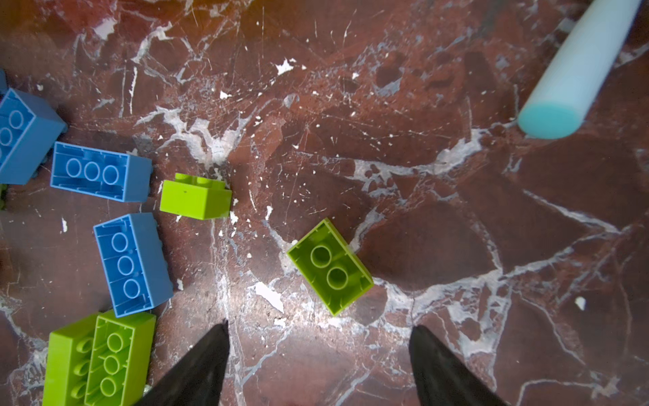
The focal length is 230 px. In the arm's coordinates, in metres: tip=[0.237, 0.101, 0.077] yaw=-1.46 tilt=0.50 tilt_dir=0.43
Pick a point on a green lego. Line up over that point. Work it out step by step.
Green lego: at (332, 268)
Going straight down, the gripper lands at: (326, 290)
Error right in the image: about 0.003 m
Error up in the image: about 0.013 m
Image right, in the arm's axes = (cos(yaw), sin(yaw)) = (cos(-1.46), sin(-1.46)) = (0.111, -0.994)
Image up, in the arm's axes = (-sin(yaw), cos(yaw)) = (0.994, 0.111)
Move = error right * image right + error up * image up = 0.003 * (0.111, -0.994) + 0.013 * (0.994, 0.111) = (0.013, -0.002) m
New position = tip + move = (0.237, 0.101) + (0.013, -0.002) = (0.250, 0.099) m
Distance to move = sqrt(0.013^2 + (-0.002)^2) = 0.013 m
Already lined up (within 0.02 m)? 0.013 < 0.02, so yes
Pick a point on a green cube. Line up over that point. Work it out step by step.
Green cube: at (71, 340)
Going straight down, the gripper lands at: (326, 290)
Error right in the image: about -0.185 m
Error up in the image: about -0.042 m
Image right, in the arm's axes = (cos(yaw), sin(yaw)) = (cos(-1.46), sin(-1.46)) = (0.111, -0.994)
Image up, in the arm's axes = (-sin(yaw), cos(yaw)) = (0.994, 0.111)
Move = error right * image right + error up * image up = -0.185 * (0.111, -0.994) + (-0.042) * (0.994, 0.111) = (-0.062, 0.179) m
New position = tip + move = (0.237, 0.101) + (-0.062, 0.179) = (0.175, 0.280) m
Distance to move = sqrt((-0.062)^2 + 0.179^2) = 0.189 m
Already lined up (within 0.02 m)? 0.189 >= 0.02, so no
